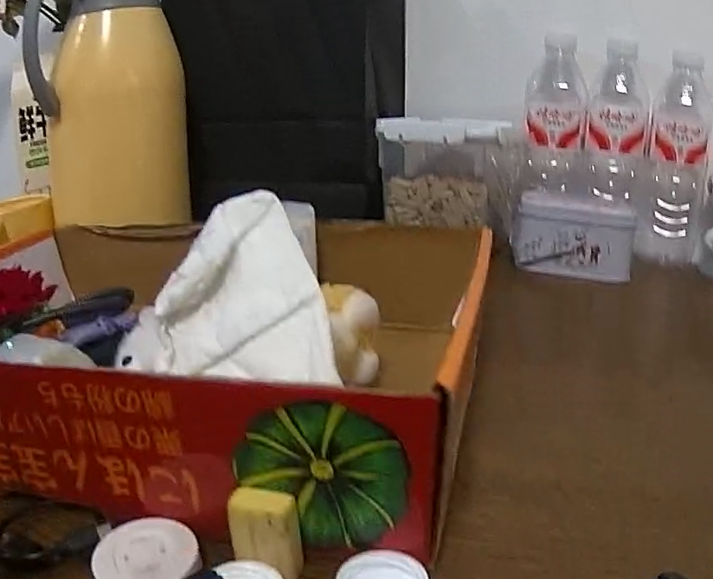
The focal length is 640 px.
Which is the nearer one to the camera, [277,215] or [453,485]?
[453,485]

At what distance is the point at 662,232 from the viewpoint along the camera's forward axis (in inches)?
23.18

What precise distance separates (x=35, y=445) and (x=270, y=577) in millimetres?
110

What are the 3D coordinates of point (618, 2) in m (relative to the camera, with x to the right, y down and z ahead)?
(0.251, -0.309, 0.578)

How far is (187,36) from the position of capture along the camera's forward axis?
2.122 ft

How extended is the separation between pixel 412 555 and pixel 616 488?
4.08 inches

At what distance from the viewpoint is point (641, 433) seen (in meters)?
0.29

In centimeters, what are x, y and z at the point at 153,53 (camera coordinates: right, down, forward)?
(-18.9, -22.4, 54.8)

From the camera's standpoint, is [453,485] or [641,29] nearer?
[453,485]

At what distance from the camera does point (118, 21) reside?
1.731 ft

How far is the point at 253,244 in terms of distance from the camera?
0.28m

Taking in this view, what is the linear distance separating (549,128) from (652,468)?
415 millimetres

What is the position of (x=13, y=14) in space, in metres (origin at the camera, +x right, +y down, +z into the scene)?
(-0.405, -0.342, 0.632)

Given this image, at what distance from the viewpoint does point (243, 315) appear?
0.864 ft

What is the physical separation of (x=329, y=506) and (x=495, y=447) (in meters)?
0.11

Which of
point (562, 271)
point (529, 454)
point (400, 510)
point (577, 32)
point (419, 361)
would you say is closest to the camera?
point (400, 510)

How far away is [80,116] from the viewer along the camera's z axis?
0.53 m

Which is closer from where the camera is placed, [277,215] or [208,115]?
[277,215]

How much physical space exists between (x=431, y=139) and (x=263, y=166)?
185mm

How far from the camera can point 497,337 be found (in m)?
0.41

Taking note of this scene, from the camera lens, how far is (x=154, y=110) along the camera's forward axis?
1.832ft

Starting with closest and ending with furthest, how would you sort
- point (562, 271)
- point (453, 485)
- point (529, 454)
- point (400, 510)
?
point (400, 510) → point (453, 485) → point (529, 454) → point (562, 271)

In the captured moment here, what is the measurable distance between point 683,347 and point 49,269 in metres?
0.46
